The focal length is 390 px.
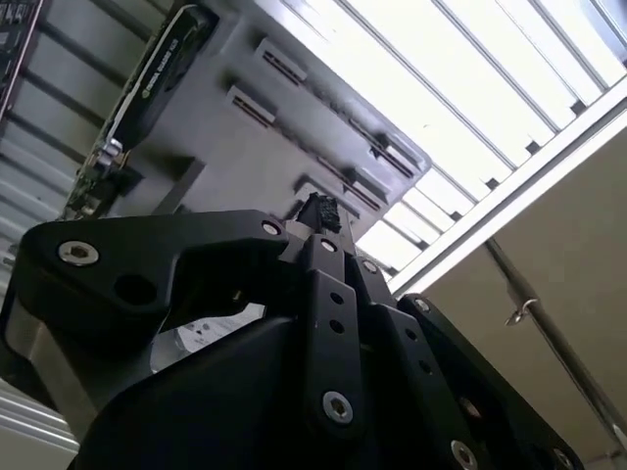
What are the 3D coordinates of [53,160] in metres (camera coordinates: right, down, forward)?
(-0.215, -0.062, 0.319)

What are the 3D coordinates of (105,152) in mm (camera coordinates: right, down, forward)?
(-125, -50, 233)

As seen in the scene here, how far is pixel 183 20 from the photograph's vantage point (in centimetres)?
19.7

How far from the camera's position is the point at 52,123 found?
0.992ft

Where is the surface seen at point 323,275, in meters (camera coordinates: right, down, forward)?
(0.003, 0.010, 0.098)

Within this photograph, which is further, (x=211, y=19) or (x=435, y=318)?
(x=211, y=19)

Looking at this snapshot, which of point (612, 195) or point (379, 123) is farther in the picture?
point (612, 195)

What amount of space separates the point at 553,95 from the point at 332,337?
0.30 metres

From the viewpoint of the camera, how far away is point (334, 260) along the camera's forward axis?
0.11 meters

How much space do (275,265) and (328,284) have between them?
1.9 cm

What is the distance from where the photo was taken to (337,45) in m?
0.27

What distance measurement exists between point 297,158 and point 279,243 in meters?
0.21

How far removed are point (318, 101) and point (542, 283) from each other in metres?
1.35

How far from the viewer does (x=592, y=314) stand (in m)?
1.41

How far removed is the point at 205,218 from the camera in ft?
0.32

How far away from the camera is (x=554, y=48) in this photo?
27.0 centimetres

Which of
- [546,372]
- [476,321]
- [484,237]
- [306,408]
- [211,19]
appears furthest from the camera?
[546,372]

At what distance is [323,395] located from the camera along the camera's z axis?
6.4cm

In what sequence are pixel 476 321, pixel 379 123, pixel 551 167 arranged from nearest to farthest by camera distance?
pixel 379 123, pixel 551 167, pixel 476 321

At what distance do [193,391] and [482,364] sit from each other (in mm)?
71

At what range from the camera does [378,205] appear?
0.31 metres

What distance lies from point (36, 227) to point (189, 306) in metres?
0.04

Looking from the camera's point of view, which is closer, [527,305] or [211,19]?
[211,19]
